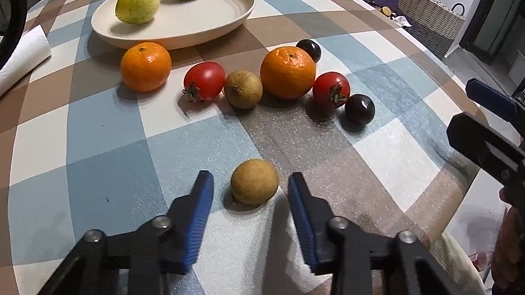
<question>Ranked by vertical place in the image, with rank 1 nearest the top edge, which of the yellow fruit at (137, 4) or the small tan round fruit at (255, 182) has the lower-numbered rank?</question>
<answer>The yellow fruit.</answer>
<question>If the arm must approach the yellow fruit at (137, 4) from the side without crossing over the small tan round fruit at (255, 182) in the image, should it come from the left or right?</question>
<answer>Left.</answer>
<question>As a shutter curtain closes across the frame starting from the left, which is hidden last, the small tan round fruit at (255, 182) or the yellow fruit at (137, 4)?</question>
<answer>The small tan round fruit.</answer>
